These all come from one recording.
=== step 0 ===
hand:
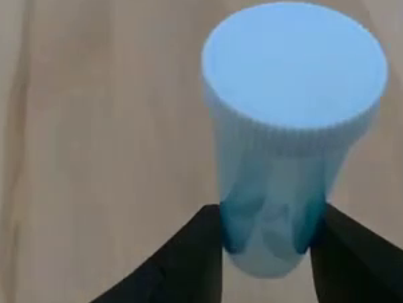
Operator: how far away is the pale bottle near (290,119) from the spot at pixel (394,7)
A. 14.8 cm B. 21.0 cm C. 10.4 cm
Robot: B. 21.0 cm
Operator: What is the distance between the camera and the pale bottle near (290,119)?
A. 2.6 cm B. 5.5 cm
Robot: B. 5.5 cm
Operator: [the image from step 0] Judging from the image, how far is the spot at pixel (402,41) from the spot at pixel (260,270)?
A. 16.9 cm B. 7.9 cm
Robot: A. 16.9 cm
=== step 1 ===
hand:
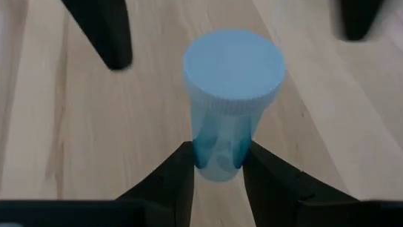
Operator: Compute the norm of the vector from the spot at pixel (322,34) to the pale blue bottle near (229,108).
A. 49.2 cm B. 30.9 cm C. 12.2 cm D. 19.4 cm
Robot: D. 19.4 cm
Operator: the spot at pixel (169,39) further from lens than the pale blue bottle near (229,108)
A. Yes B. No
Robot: A. Yes
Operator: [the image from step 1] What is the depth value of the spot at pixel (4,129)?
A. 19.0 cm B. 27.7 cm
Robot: A. 19.0 cm
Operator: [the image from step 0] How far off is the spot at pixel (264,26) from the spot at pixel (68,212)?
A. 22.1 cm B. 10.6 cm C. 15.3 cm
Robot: C. 15.3 cm
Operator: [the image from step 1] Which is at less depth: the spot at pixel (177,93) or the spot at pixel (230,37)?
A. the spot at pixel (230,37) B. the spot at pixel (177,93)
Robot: A. the spot at pixel (230,37)
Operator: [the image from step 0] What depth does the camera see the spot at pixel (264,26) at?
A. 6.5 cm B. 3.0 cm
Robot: A. 6.5 cm
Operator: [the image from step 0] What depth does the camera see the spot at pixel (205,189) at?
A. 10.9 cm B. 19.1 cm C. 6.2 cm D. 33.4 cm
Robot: B. 19.1 cm
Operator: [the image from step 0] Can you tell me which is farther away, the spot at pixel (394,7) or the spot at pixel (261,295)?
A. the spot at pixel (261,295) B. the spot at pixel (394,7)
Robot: B. the spot at pixel (394,7)
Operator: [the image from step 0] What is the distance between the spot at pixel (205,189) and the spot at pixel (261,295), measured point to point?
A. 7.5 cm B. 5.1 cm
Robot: B. 5.1 cm
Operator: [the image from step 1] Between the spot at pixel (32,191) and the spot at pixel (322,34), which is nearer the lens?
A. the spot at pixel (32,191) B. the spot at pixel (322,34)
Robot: A. the spot at pixel (32,191)
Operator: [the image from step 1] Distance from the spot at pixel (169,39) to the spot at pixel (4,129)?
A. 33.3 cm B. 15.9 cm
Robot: B. 15.9 cm
